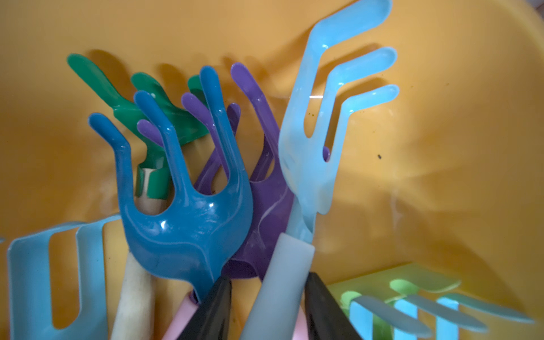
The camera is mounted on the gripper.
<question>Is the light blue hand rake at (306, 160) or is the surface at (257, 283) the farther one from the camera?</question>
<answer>the surface at (257, 283)</answer>
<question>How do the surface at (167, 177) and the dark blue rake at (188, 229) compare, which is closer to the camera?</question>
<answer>the dark blue rake at (188, 229)</answer>
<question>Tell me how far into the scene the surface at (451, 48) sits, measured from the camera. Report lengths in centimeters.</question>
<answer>8.7 cm</answer>
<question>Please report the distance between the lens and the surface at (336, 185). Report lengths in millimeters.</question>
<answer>129 mm</answer>
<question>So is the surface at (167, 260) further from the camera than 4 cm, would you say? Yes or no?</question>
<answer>yes</answer>
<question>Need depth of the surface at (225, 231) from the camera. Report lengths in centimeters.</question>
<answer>10.2 cm</answer>
